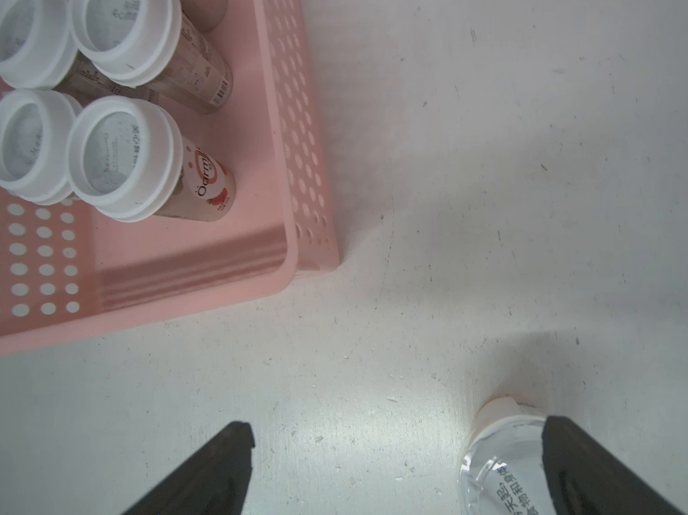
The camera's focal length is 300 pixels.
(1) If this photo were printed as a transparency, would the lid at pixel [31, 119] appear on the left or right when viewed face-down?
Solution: right
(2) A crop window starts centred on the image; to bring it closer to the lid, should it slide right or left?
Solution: left
